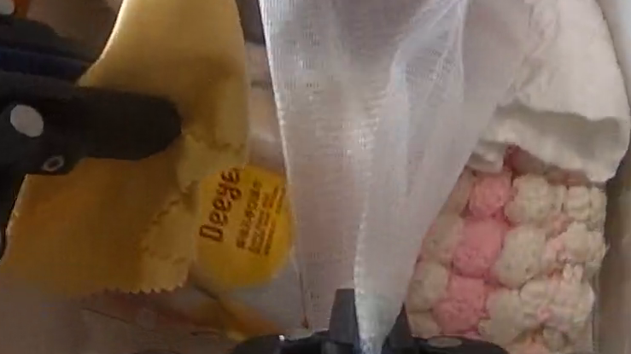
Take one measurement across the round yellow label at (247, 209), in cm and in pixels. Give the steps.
True size: about 4.1 cm
Endpoints: (237, 287), (254, 165)
Size in pixels = sqrt((254 - 237)^2 + (287 - 165)^2) = 123 px
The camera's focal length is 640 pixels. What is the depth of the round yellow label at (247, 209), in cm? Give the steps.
Distance from the camera = focal length * true size / size in pixels = 640 * 4.1 / 123 = 21.3 cm
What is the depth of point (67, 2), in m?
0.20
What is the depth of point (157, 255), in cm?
17.4
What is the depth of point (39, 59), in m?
0.14
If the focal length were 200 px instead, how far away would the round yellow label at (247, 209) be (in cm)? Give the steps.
Distance from the camera = focal length * true size / size in pixels = 200 * 4.1 / 123 = 6.7 cm
